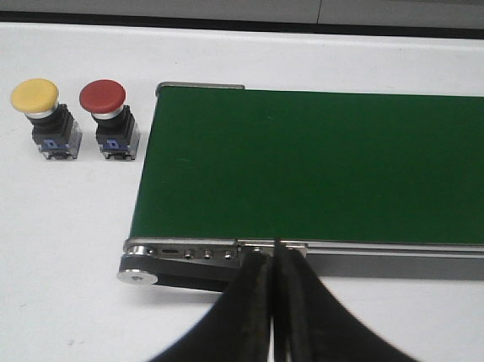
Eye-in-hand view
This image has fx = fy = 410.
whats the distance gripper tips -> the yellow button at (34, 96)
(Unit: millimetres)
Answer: 330 mm.
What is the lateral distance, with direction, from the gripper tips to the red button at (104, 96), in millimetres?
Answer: Left 139 mm.
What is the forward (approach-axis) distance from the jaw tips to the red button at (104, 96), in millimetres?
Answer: 269 mm.
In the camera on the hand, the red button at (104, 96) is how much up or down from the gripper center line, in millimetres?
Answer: Up 17 mm.
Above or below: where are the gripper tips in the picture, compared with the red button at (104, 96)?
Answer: Below.
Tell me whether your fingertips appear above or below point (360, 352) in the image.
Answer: Above.
